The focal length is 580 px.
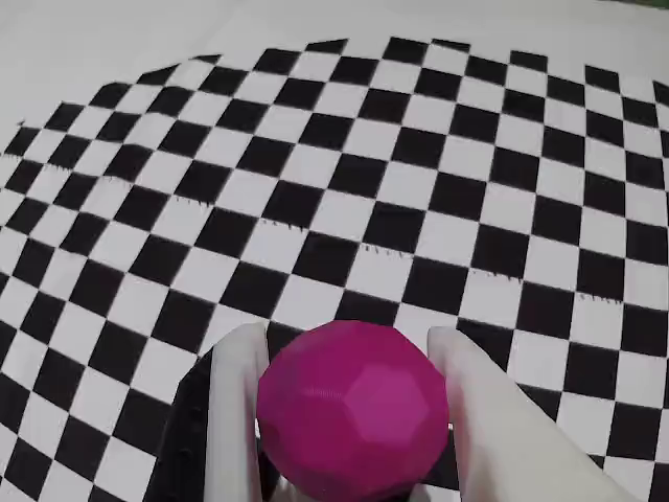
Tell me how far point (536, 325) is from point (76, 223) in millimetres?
186

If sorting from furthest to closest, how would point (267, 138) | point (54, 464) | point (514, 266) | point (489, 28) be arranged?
point (489, 28) → point (267, 138) → point (514, 266) → point (54, 464)

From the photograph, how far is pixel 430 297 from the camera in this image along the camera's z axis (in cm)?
19.6

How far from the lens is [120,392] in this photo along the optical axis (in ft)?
0.572

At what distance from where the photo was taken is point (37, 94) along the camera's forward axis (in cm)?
25.9

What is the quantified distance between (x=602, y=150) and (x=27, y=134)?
11.21 inches

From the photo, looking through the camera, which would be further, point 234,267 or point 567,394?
point 234,267

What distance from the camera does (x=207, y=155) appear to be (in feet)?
0.758

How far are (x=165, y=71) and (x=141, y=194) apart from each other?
0.265 ft

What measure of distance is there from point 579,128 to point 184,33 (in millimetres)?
212

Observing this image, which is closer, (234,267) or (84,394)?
(84,394)

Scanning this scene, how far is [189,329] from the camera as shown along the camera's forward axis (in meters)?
0.188

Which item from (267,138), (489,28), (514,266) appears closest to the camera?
(514,266)

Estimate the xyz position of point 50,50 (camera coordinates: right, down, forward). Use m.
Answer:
(-0.205, -0.123, 0.283)

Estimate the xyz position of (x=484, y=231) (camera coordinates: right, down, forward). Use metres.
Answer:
(0.040, -0.006, 0.211)

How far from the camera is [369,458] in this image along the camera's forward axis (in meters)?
0.086

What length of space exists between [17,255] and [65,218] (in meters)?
0.030

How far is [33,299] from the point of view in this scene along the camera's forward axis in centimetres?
19.1

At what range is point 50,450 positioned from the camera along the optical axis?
0.160 meters

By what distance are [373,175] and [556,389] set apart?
10.8cm

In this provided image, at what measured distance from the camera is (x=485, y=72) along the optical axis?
0.855 feet

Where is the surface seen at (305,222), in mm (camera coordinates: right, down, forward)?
(-26, -9, 213)

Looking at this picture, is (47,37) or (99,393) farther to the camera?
(47,37)
